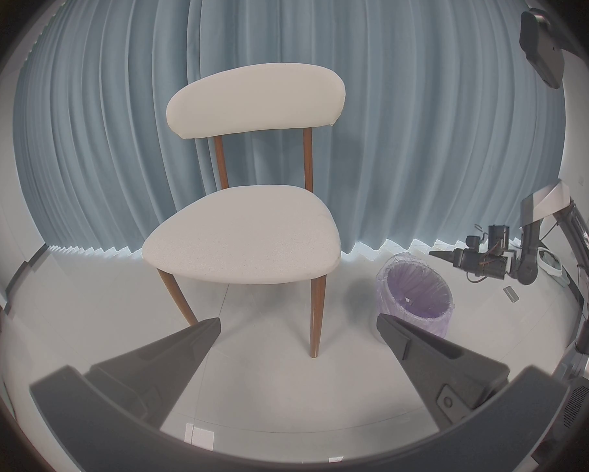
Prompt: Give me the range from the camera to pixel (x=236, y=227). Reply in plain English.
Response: Maybe 0.318 meters.

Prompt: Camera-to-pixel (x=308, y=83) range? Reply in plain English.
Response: I'd say 0.301 meters.

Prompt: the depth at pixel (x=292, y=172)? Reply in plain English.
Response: It's roughly 0.694 meters from the lens.

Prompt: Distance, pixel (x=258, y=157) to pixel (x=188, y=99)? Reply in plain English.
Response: I get 0.302 meters.

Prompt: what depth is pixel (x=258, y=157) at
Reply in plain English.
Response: About 0.567 meters from the camera.

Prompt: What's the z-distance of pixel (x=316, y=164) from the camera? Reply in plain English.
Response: It's about 0.613 meters away.

